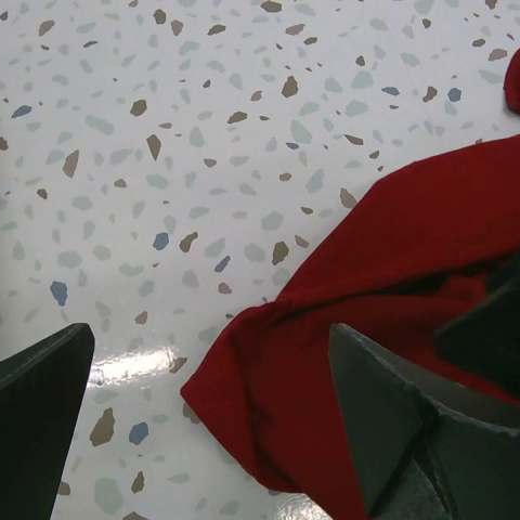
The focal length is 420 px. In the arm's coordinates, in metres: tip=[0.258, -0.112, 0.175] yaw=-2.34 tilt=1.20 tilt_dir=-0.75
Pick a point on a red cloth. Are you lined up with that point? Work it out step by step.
Red cloth: at (404, 265)
Going straight down, the gripper lands at: (228, 373)
Error right in the image ~ 0.122 m
Error up in the image ~ 0.072 m
Image right, in the arm's axes = (cos(yaw), sin(yaw)) = (cos(-2.34), sin(-2.34)) = (-0.696, -0.718)
Image up, in the arm's axes = (-sin(yaw), cos(yaw)) = (0.718, -0.696)
Move = error right * image right + error up * image up = 0.122 * (-0.696, -0.718) + 0.072 * (0.718, -0.696) = (-0.033, -0.138) m
Target = tip + move = (0.258, -0.112) + (-0.033, -0.138) = (0.225, -0.250) m
Distance to move = sqrt((-0.033)**2 + (-0.138)**2) = 0.142 m
Lined up (within 0.02 m)? 0.142 >= 0.02, so no
